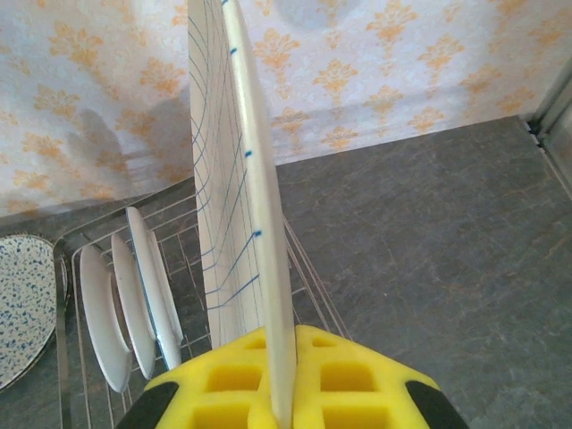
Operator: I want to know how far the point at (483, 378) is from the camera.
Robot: 16.5 inches.
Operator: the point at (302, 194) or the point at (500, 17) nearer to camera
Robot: The point at (500, 17).
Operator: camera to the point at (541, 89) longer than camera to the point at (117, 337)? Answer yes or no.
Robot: Yes.
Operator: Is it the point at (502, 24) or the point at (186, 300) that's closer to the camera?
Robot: The point at (502, 24).
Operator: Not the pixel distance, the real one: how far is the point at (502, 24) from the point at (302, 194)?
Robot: 13.8 inches.
